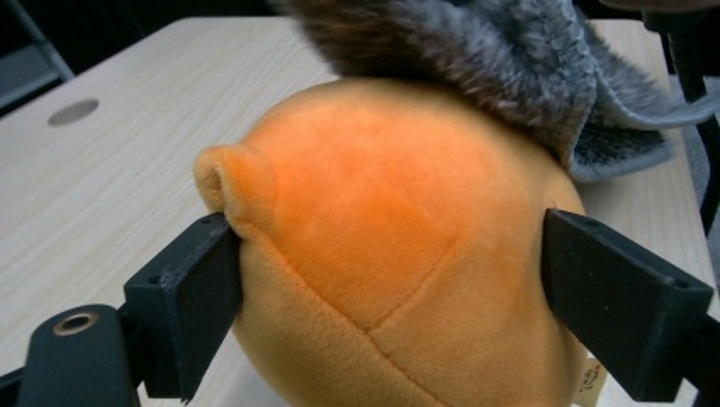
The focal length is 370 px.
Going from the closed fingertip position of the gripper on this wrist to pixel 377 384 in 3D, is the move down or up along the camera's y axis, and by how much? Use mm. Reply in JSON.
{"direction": "down", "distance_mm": 31}

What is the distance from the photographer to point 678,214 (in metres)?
0.188

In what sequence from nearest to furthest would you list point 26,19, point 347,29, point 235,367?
point 347,29 < point 235,367 < point 26,19

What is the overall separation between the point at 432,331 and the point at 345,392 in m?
0.024

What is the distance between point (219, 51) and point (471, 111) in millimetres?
416

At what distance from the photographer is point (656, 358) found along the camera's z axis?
0.199 ft

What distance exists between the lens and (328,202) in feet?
0.271

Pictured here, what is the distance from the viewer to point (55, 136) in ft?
1.141

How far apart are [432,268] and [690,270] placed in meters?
0.161

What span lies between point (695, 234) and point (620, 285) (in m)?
0.161

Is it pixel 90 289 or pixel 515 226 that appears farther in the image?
pixel 90 289

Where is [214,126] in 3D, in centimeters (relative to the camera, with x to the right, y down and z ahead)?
(-12.5, -6.7, 31.6)

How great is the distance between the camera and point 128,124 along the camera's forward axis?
34.2 cm

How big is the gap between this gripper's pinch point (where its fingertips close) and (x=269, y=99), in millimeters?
262

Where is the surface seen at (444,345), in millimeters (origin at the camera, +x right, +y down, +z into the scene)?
(18, 30, 78)

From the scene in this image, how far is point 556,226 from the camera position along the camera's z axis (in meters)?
0.086

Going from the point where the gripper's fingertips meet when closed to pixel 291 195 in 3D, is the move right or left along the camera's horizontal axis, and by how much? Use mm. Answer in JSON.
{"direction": "left", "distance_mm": 25}

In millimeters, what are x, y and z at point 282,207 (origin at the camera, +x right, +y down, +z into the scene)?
(-17, 1, 82)

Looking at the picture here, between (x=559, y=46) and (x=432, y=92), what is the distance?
0.042m

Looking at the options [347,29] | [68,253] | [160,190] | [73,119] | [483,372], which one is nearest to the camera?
[483,372]

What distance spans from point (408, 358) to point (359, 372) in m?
0.011

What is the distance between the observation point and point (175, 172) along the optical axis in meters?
0.277

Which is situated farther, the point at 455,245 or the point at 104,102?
the point at 104,102

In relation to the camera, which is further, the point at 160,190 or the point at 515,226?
the point at 160,190

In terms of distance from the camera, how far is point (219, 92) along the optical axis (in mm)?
359

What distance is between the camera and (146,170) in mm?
285

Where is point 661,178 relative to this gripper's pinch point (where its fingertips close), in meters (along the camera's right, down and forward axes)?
(0.160, -0.022, 0.092)
